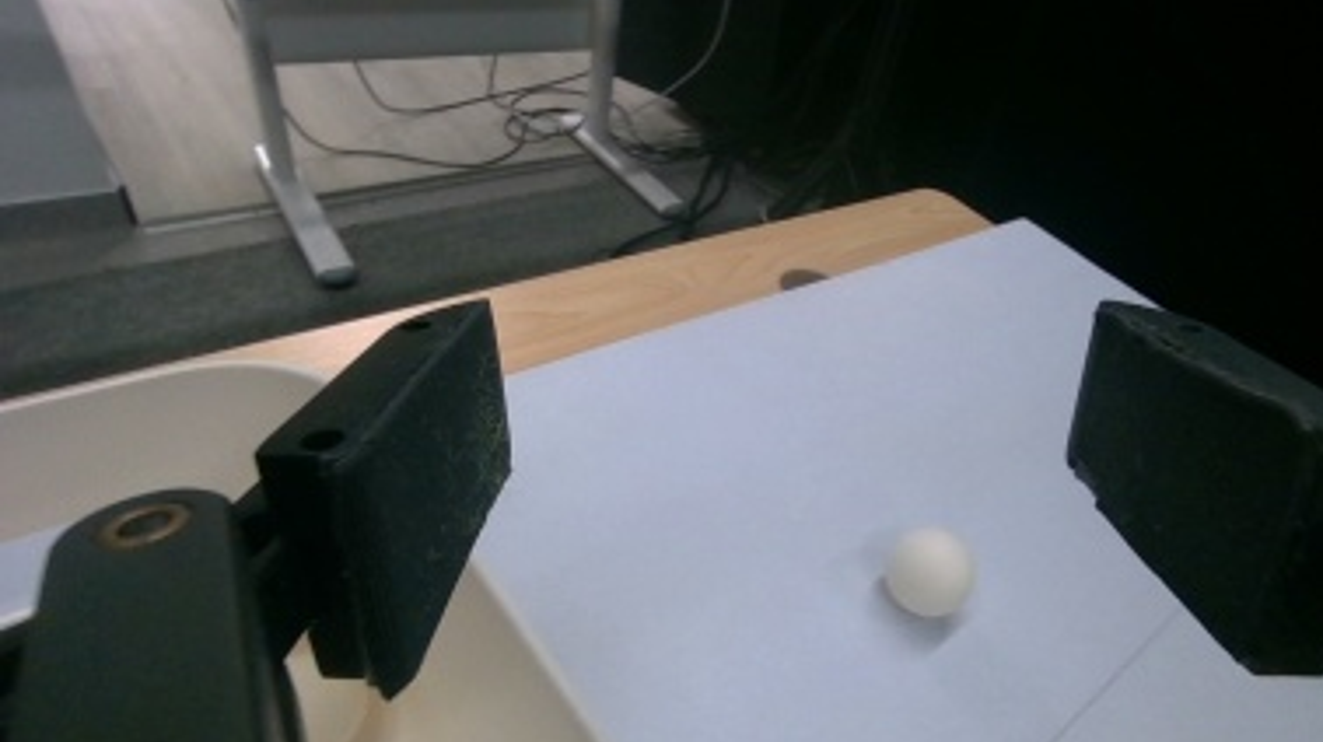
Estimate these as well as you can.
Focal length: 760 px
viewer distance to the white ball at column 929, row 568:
13.1 inches
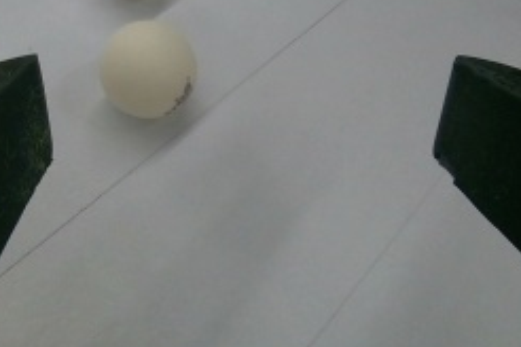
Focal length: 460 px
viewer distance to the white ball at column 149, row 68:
6.9 inches
